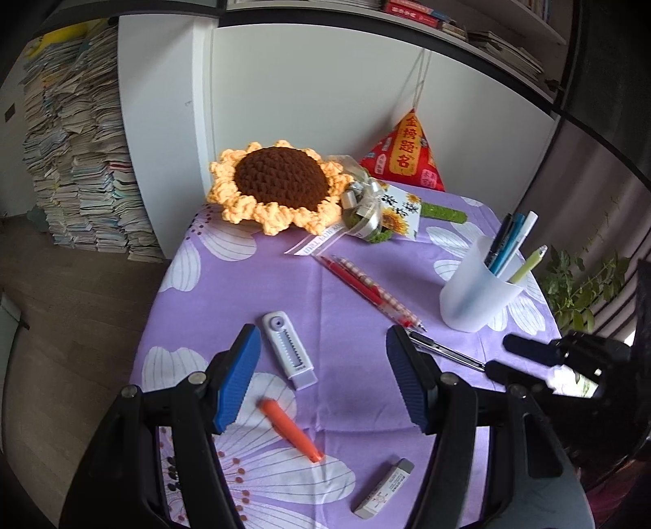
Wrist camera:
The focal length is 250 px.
Q1. What's the spatial distance between the crocheted sunflower at (281, 187) and the white correction tape at (289, 350)?
A) 0.02 meters B) 0.19 meters C) 0.04 meters D) 0.09 meters
A1. B

Q2. how far away is the dark pen at (448, 352) from the orange marker at (291, 429)
A) 0.12 meters B) 0.07 meters C) 0.18 meters
A2. C

Q3. Give me the depth of the red triangular pouch at (407, 159).
A) 1.08 meters B) 5.23 meters C) 2.38 meters D) 0.49 meters
A3. D

Q4. Between the spot at pixel (293, 58) and the red triangular pouch at (407, 159), how far is it?
A) 0.36 meters B) 0.24 meters
A4. A

Q5. The purple flowered tablecloth at (228, 309) vs the crocheted sunflower at (281, 187): is the first one farther from the camera?
A) No B) Yes
A5. A

Q6. How much further from the lens than the white correction tape at (289, 350) is the spot at pixel (445, 243)?
A) 0.16 meters B) 0.09 meters C) 0.27 meters D) 0.05 meters
A6. A

Q7. how far between the spot at pixel (141, 103) and the spot at pixel (433, 339)
A) 0.76 meters B) 0.38 meters
A7. A

Q8. what depth is the dark pen at (448, 352) at
A) 0.24 meters B) 0.12 meters
A8. A

